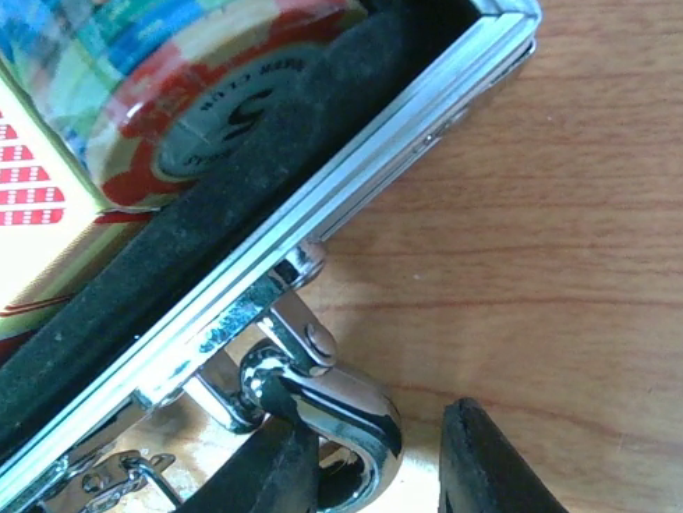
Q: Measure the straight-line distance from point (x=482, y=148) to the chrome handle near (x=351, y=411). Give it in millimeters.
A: Approximately 46 millimeters.
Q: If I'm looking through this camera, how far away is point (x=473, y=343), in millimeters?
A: I'd say 94 millimeters.
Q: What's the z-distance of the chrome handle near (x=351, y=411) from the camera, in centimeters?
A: The chrome handle near (x=351, y=411) sits about 7.9 centimeters away.
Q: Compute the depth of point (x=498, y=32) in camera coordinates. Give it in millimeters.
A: It's 53 millimeters away.
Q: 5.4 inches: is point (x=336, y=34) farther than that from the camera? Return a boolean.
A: False
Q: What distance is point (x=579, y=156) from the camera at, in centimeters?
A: The camera is 8.3 centimeters from point (x=579, y=156).
